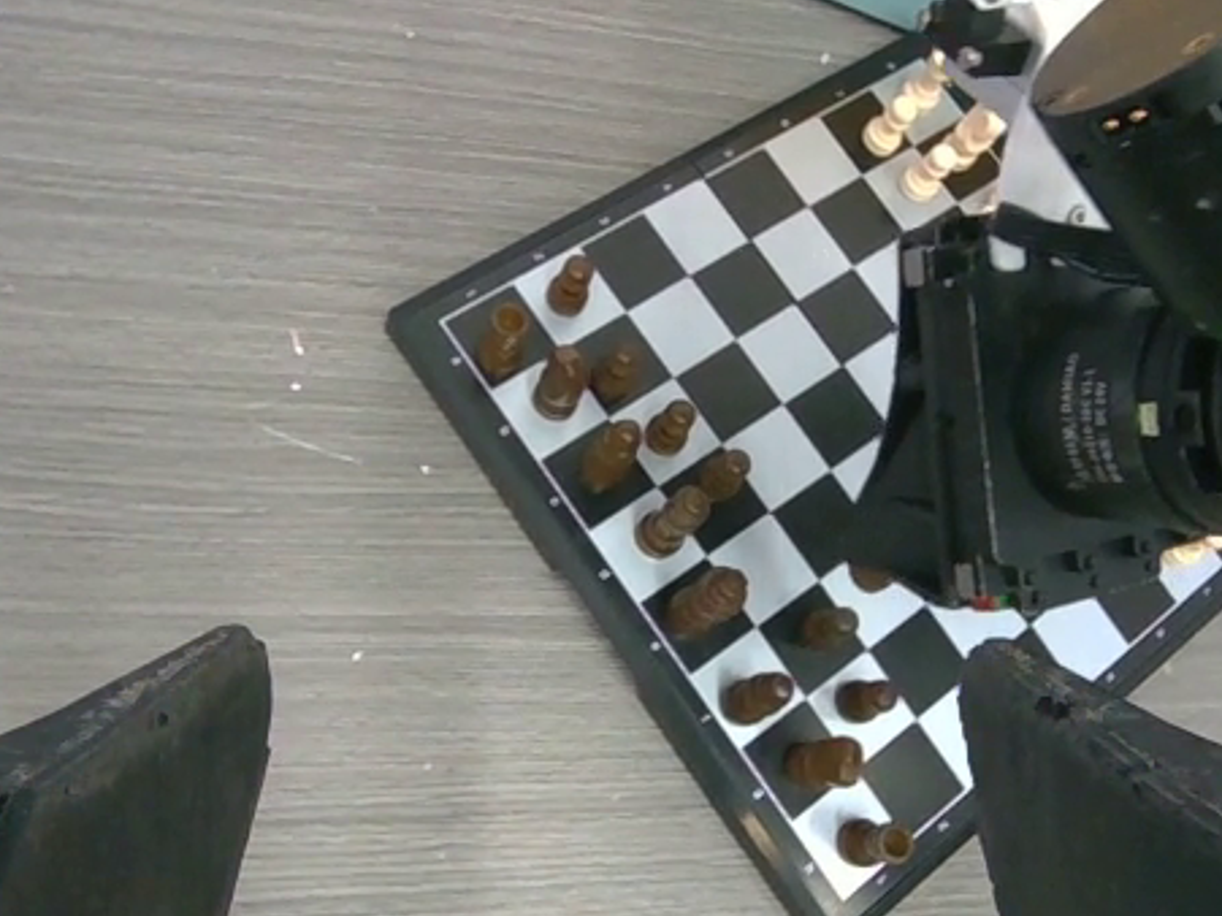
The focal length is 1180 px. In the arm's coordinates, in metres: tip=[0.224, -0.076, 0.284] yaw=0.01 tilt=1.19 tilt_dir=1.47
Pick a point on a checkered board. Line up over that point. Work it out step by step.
Checkered board: pixel (738, 250)
Where the gripper would land: (422, 800)
Offset right in the image ~ 0.113 m
Offset up in the image ~ 0.215 m
Image right, in the arm's axes = (cos(yaw), sin(yaw)) = (cos(0.01), sin(0.01)) = (1.000, 0.010)
Image up, in the arm's axes = (-sin(yaw), cos(yaw)) = (-0.010, 1.000)
Move = offset right * image right + offset up * image up = 0.113 * (1.000, 0.010) + 0.215 * (-0.010, 1.000) = (0.111, 0.216) m
New position = tip + move = (0.224, -0.076) + (0.111, 0.216) = (0.335, 0.140) m
Distance to move = sqrt(0.111**2 + 0.216**2) = 0.243 m
Lined up to begin with (within 0.02 m)? 0.243 >= 0.02, so no
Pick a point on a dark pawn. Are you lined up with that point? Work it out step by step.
Dark pawn: pixel (754, 700)
Where the gripper would land: (422, 800)
Offset right in the image ~ 0.110 m
Offset up in the image ~ 0.034 m
Image right, in the arm's axes = (cos(yaw), sin(yaw)) = (cos(0.01), sin(0.01)) = (1.000, 0.010)
Image up, in the arm's axes = (-sin(yaw), cos(yaw)) = (-0.010, 1.000)
Move = offset right * image right + offset up * image up = 0.110 * (1.000, 0.010) + 0.034 * (-0.010, 1.000) = (0.110, 0.035) m
New position = tip + move = (0.224, -0.076) + (0.110, 0.035) = (0.334, -0.041) m
Distance to move = sqrt(0.110**2 + 0.035**2) = 0.115 m
Lined up (within 0.02 m)? 0.115 >= 0.02, so no
